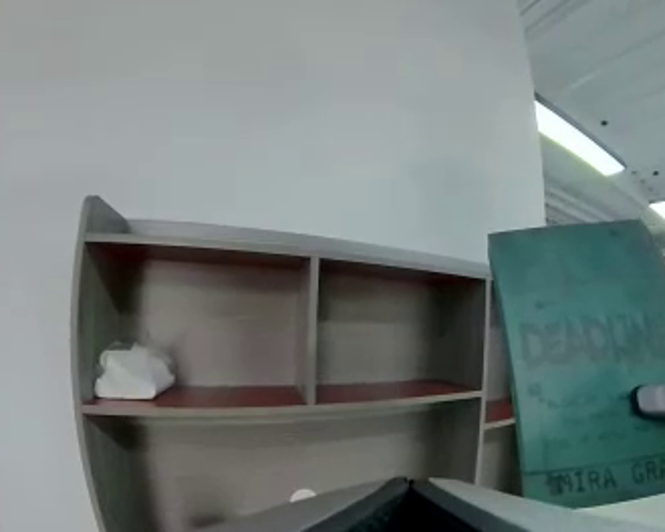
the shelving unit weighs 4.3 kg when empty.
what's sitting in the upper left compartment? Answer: a crumpled white bundle
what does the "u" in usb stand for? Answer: universal
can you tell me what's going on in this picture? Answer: a gray shelf unit with reddish shelf surfaces stands against a pale wall with a crumpled white bundle in one compartment, and a green book titled something like "deadline" is upright on the right.
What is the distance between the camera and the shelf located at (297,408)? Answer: 38.4 cm
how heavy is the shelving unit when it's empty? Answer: it weighs 4.3 kg when empty.
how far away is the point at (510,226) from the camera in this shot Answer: 69.4 cm
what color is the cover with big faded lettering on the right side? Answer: dark green
